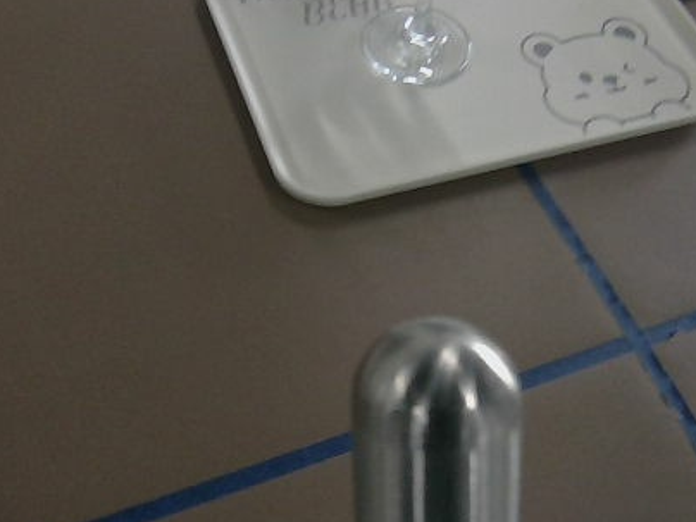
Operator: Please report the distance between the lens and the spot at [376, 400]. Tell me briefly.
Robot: I'd estimate 98 millimetres.
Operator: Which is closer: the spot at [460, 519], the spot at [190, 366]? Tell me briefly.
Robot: That would be the spot at [460, 519].
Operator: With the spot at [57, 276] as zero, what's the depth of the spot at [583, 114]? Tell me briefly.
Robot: I'd say 95 millimetres.
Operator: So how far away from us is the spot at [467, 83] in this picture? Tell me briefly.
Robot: Roughly 560 millimetres.
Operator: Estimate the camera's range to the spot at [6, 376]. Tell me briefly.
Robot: I'd say 414 millimetres.
